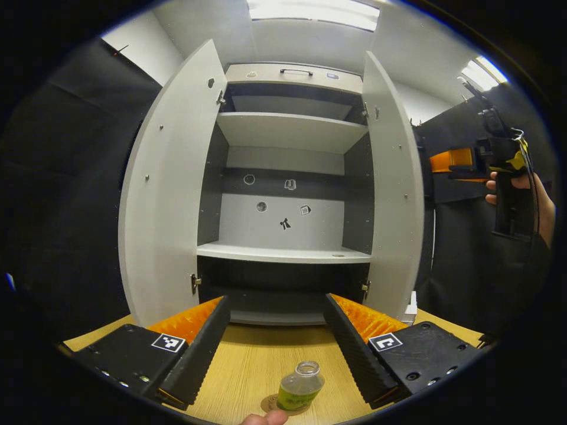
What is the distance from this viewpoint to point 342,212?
2.335 feet

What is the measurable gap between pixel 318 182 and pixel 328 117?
317 millimetres

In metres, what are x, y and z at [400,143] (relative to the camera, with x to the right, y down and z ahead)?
(0.260, -0.175, 0.335)

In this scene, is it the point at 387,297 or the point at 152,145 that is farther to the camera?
the point at 387,297

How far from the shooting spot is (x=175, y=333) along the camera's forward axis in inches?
2.99

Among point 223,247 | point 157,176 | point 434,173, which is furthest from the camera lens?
point 434,173

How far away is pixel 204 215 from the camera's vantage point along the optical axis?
0.491m

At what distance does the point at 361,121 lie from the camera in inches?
20.16

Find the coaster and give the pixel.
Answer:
(272, 404)

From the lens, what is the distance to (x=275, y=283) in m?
0.666

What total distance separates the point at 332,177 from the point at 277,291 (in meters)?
0.528

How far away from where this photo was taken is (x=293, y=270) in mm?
672

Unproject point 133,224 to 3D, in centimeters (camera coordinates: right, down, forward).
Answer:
(-19.2, 1.7, 18.7)

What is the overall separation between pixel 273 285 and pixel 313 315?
25.4cm

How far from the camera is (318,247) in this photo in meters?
0.700

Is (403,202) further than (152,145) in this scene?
Yes

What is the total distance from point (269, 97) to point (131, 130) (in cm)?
72.8

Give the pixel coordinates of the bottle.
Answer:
(300,386)

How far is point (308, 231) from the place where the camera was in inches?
27.46
